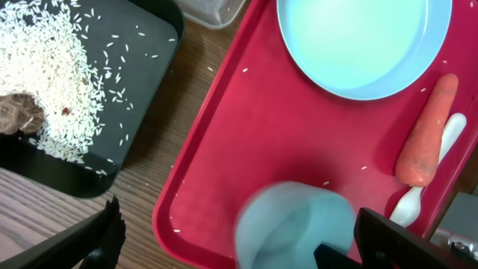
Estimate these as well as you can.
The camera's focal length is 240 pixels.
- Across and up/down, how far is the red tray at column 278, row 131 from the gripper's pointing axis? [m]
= 0.042 right; 0.039 down
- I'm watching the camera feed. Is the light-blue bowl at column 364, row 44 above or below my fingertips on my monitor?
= above
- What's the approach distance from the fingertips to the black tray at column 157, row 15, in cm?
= 18.5
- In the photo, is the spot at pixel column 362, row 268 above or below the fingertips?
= below
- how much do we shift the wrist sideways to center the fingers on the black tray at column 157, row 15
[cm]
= 7.8 left
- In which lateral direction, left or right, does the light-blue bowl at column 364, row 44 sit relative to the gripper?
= right
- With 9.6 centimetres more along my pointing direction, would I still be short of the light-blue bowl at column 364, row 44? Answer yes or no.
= yes
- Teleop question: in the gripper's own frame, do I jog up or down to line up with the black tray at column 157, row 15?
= up
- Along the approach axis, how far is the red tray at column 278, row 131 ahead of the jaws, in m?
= 0.166
